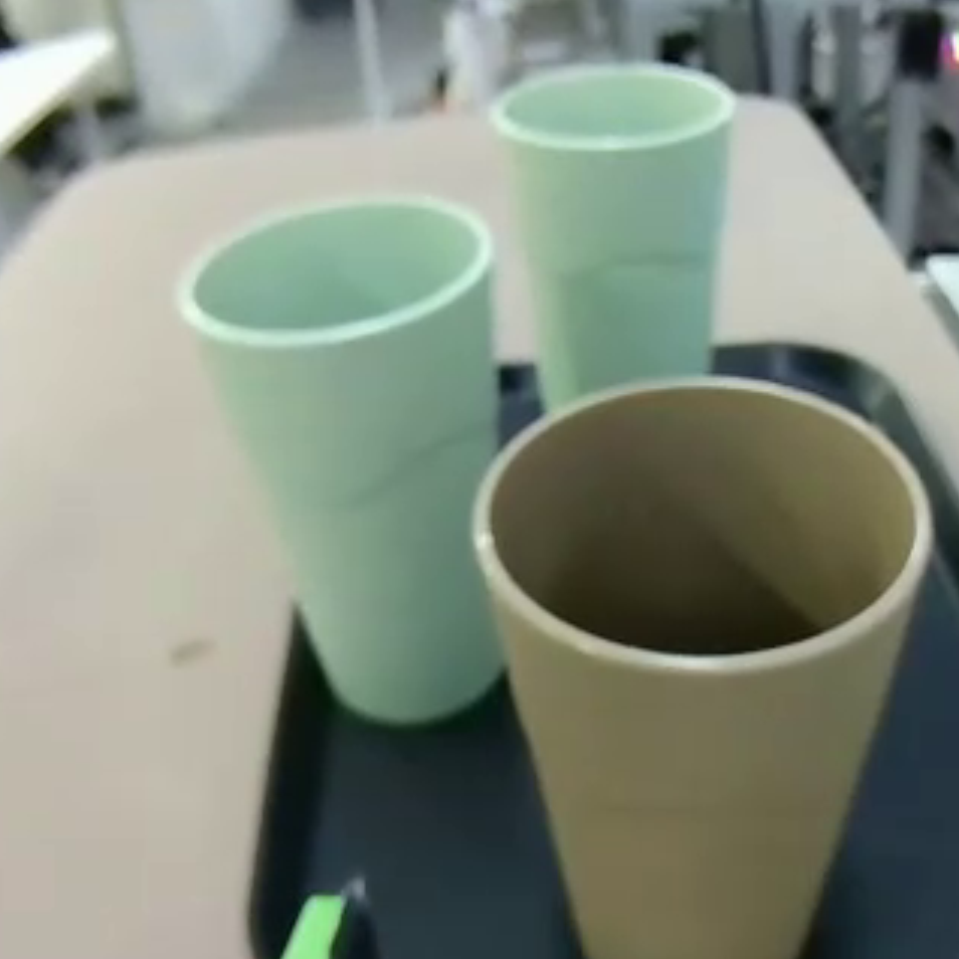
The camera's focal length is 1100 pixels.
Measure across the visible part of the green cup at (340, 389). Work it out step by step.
True size ≈ 17.0 cm
Edge pixels: (333, 204), (354, 710)
Size in the image = √((354 - 333)² + (710 - 204)²) = 506 px
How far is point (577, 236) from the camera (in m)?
0.38
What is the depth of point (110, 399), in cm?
55.2
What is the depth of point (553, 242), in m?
0.38
